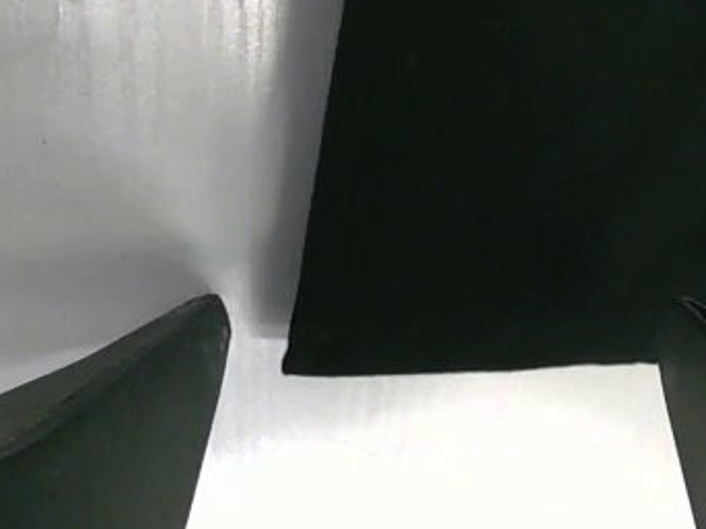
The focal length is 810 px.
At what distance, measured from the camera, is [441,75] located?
0.481 feet

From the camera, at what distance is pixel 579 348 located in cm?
19.2

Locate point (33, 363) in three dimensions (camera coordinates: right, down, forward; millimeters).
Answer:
(-56, 17, 149)

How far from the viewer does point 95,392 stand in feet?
0.339

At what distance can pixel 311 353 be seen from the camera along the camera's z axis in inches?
6.48

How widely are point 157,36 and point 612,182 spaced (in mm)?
99

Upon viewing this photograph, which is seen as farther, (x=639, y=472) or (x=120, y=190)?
(x=639, y=472)

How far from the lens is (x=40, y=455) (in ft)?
0.292

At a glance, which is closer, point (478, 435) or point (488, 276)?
point (488, 276)

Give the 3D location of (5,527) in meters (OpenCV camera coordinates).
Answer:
(-0.033, 0.025, 0.083)

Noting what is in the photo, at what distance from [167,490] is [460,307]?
73 millimetres

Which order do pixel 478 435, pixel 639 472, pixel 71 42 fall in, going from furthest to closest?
pixel 639 472, pixel 478 435, pixel 71 42

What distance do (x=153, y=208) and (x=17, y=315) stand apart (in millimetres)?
29

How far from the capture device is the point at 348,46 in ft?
0.456

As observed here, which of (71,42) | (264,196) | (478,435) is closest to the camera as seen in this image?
(71,42)

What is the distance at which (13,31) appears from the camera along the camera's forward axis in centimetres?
12.6

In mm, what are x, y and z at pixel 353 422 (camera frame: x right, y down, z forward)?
(0, 35, 185)

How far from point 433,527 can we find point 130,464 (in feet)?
0.386

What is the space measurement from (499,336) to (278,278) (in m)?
0.052

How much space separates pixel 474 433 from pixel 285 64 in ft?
0.345

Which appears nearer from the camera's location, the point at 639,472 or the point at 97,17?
the point at 97,17

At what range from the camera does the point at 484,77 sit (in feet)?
0.492

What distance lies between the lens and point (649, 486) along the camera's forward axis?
246 mm
